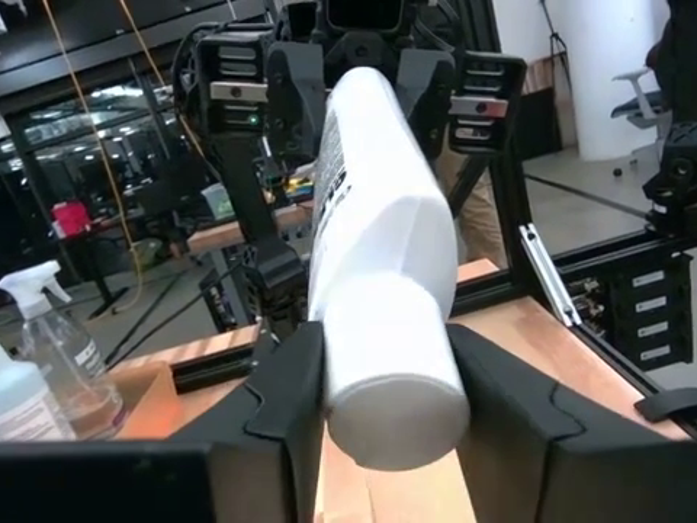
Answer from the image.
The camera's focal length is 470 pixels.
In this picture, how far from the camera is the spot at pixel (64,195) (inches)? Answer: 185.8 in
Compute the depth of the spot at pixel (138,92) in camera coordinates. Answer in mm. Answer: 4611 mm
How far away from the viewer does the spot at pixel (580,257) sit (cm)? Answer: 72.2 cm
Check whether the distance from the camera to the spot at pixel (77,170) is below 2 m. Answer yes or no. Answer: no
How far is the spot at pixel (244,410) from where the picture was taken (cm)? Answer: 6.5 cm
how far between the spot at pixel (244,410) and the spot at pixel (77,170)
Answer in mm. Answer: 5448 mm
